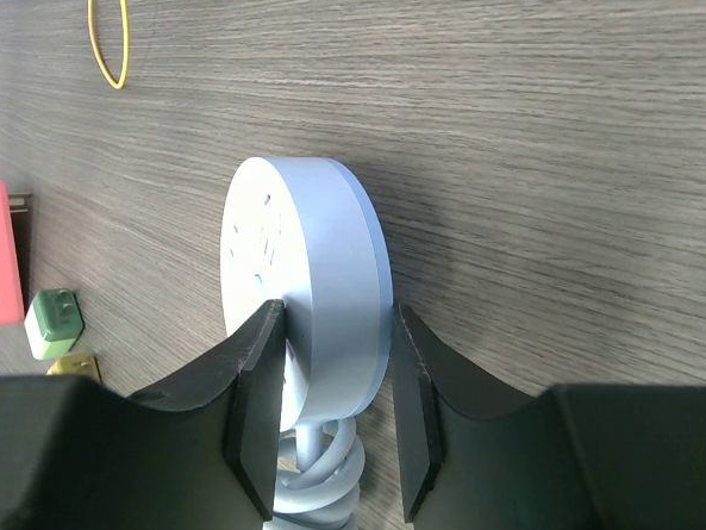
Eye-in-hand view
Tell me the depth offset from the spot at x=154, y=293 to the spot at x=42, y=332. (in meters) Reply in plain English.

That's about 0.05 m.

which one is more distant the spot at x=225, y=151 or the spot at x=44, y=61
Reply in plain English.

The spot at x=44, y=61, by depth.

Is the camera closer to the spot at x=55, y=237 than to the spot at x=147, y=22?

no

Let me check the distance from the spot at x=42, y=332 to the spot at x=44, y=61. (in meters) Reply in plain English.

approx 0.24 m

Along the viewing direction, how far away is the spot at x=251, y=45, in meters? Reply in plain English.

That's 0.24 m.

The spot at x=225, y=151 from the spot at x=251, y=45, distance, in meters? Reply in plain English.

approx 0.06 m

Quick check: how far is the spot at x=147, y=22 from the spot at x=154, y=293, in meters? Reply in plain English.

About 0.18 m.

